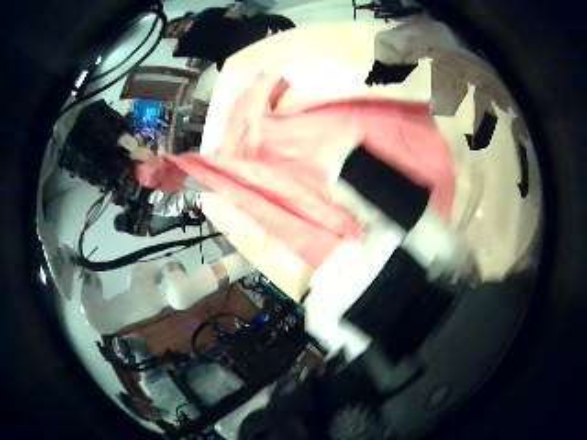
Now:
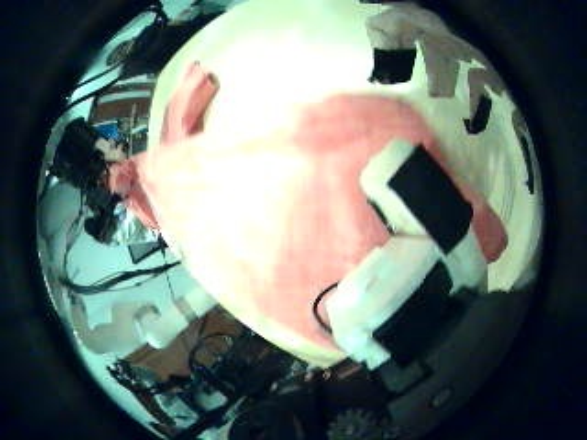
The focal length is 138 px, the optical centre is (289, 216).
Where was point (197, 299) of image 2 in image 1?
[231, 262]
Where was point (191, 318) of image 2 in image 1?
[222, 281]
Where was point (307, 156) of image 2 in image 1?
[389, 135]
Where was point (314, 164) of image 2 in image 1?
[392, 140]
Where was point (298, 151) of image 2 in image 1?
[384, 132]
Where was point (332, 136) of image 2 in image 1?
[402, 129]
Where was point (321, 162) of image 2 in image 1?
[396, 139]
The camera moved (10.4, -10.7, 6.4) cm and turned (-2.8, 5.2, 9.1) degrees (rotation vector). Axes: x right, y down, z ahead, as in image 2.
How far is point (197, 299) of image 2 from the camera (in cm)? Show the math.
In image 1: (231, 262)
Lens distortion: too large to triangulate
Depth by eye ≈ 35.9 cm
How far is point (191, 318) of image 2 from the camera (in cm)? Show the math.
In image 1: (222, 281)
Lens distortion: too large to triangulate
Depth by eye ≈ 31.7 cm
